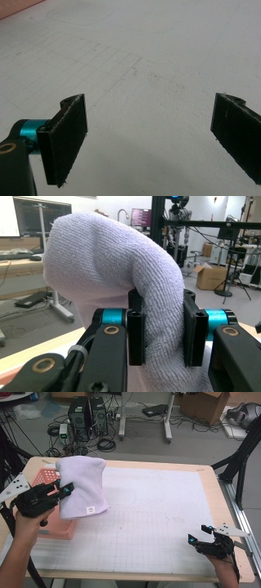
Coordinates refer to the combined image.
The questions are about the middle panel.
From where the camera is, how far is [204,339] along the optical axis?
7.5cm

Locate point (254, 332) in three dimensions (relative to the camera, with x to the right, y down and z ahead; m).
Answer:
(0.430, 0.131, 0.579)

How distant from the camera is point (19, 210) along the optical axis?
1527 mm

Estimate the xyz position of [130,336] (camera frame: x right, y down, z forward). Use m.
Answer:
(0.000, 0.019, 0.079)

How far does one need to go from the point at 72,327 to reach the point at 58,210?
1122 mm

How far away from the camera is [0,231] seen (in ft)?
4.93

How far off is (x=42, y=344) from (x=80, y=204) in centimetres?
308.2

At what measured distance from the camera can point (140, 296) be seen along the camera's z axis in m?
0.09

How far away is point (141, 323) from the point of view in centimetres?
7.6

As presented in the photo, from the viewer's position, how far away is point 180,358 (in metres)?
0.08

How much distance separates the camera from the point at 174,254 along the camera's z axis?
3.84 m

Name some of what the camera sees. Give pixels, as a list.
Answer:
- desk (22,358)

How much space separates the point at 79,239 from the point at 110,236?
0.02 metres

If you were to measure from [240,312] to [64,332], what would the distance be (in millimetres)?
2038

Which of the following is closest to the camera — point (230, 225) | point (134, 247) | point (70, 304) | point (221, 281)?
point (134, 247)

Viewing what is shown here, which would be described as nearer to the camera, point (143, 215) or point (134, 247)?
point (134, 247)

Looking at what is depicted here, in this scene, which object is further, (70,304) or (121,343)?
(70,304)

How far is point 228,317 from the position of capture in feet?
0.26
